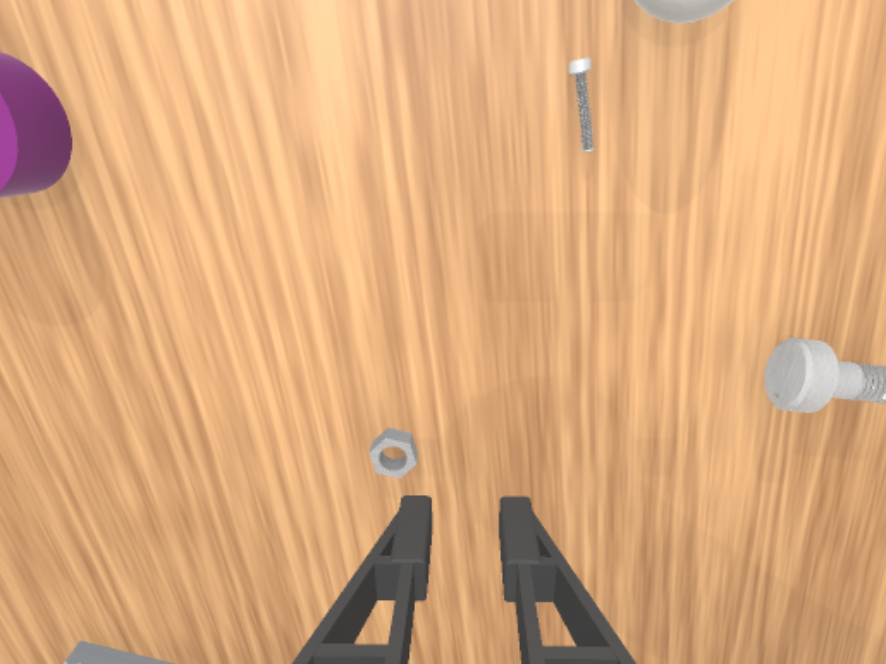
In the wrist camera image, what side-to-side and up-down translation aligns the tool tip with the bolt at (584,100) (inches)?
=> right by 1.6, up by 3.8
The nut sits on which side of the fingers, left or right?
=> left
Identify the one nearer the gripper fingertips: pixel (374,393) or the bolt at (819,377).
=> pixel (374,393)
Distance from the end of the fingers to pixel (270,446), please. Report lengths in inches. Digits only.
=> 6.1
